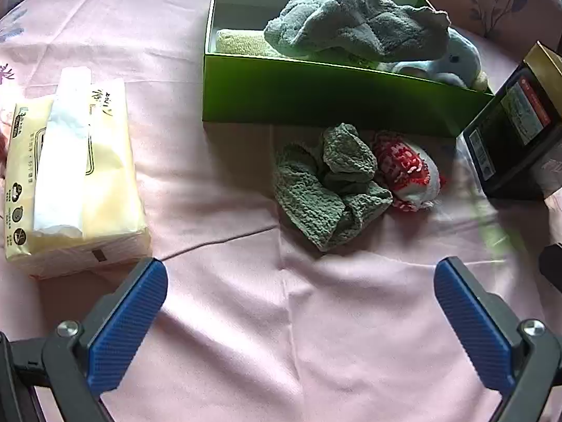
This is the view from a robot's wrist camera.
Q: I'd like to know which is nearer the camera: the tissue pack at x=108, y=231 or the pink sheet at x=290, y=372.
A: Looking at the tissue pack at x=108, y=231 and the pink sheet at x=290, y=372, what sits nearer the lens is the tissue pack.
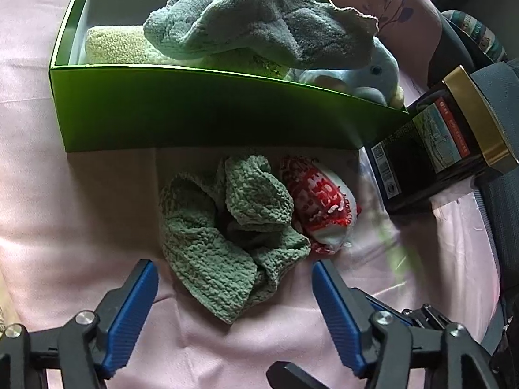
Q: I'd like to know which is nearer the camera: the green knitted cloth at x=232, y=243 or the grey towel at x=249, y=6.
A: Looking at the green knitted cloth at x=232, y=243 and the grey towel at x=249, y=6, what sits nearer the lens is the grey towel.
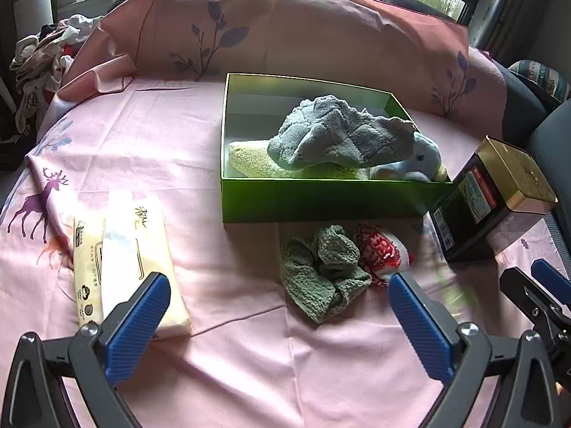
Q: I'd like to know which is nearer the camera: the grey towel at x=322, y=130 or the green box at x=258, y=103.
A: Looking at the grey towel at x=322, y=130 and the green box at x=258, y=103, what sits nearer the lens is the grey towel.
